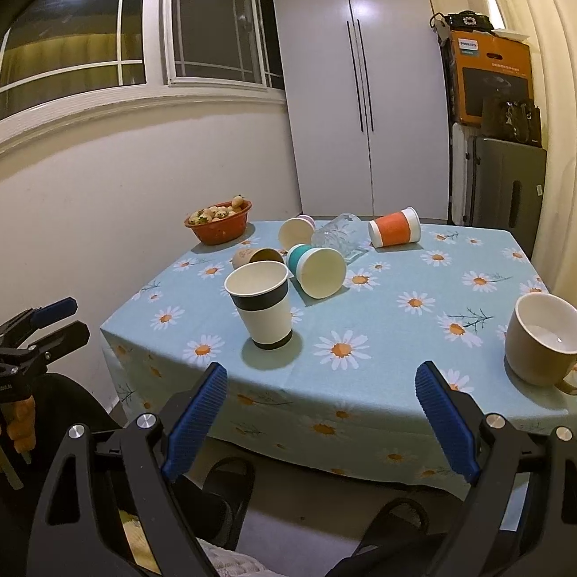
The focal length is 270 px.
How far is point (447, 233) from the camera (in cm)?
55.1
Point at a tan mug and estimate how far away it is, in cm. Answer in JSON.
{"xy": [548, 335], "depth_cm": 24.2}
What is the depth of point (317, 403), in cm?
26.6
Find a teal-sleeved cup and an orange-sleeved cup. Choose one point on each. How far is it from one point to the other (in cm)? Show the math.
Teal-sleeved cup: pixel (318, 269), depth ≈ 38.5 cm
Orange-sleeved cup: pixel (400, 227), depth ≈ 48.6 cm
Difference in the image plane ≈ 17.8 cm
Depth difference = 48.6 - 38.5 = 10.1 cm
Distance = sqrt(difference in the image plane^2 + depth difference^2) = sqrt(17.8^2 + 10.1^2) = 20.5 cm
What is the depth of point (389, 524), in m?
0.378
